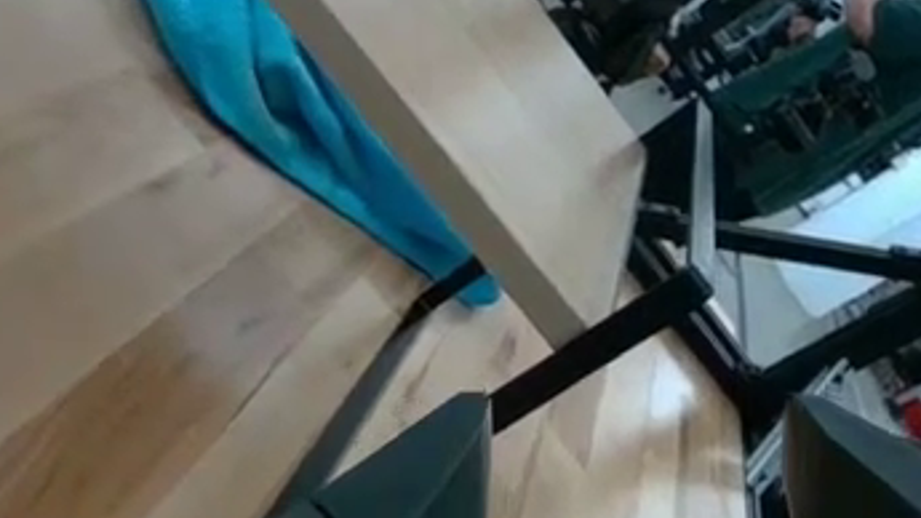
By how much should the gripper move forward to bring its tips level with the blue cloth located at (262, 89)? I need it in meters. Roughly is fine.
0.35
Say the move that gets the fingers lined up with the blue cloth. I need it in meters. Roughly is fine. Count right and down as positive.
(-0.17, 0.00)
